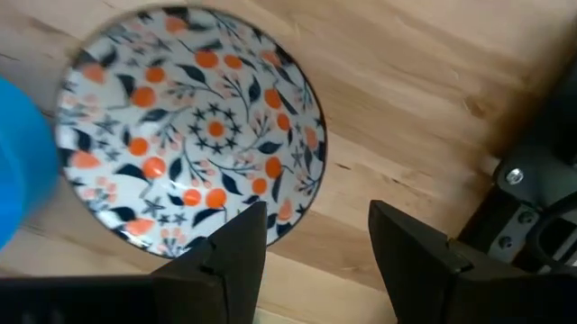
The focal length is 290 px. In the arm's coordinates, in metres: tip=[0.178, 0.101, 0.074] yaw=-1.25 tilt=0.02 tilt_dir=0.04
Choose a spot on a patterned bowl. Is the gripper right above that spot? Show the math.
Patterned bowl: pixel (191, 130)
Spot straight below the gripper: (307, 145)
Offset right in the picture ≈ -0.073 m
Offset up in the picture ≈ 0.013 m
Picture right, in the arm's axes = (cos(yaw), sin(yaw)) = (cos(-1.25), sin(-1.25)) = (0.315, -0.949)
Picture up, in the arm's axes = (-sin(yaw), cos(yaw)) = (0.949, 0.315)
Move = offset right * picture right + offset up * picture up = -0.073 * (0.315, -0.949) + 0.013 * (0.949, 0.315) = (-0.011, 0.073) m
New position = tip + move = (0.178, 0.101) + (-0.011, 0.073) = (0.167, 0.174) m
Distance to move = sqrt((-0.011)^2 + 0.073^2) = 0.074 m
Lined up (within 0.02 m)? 0.074 >= 0.02, so no
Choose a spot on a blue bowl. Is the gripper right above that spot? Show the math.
Blue bowl: pixel (29, 160)
Spot straight below the gripper: (307, 145)
Offset right in the picture ≈ -0.146 m
Offset up in the picture ≈ 0.004 m
Picture right, in the arm's axes = (cos(yaw), sin(yaw)) = (cos(-1.25), sin(-1.25)) = (0.315, -0.949)
Picture up, in the arm's axes = (-sin(yaw), cos(yaw)) = (0.949, 0.315)
Move = offset right * picture right + offset up * picture up = -0.146 * (0.315, -0.949) + 0.004 * (0.949, 0.315) = (-0.042, 0.140) m
New position = tip + move = (0.178, 0.101) + (-0.042, 0.140) = (0.136, 0.241) m
Distance to move = sqrt((-0.042)^2 + 0.140^2) = 0.146 m
Lined up (within 0.02 m)? 0.146 >= 0.02, so no
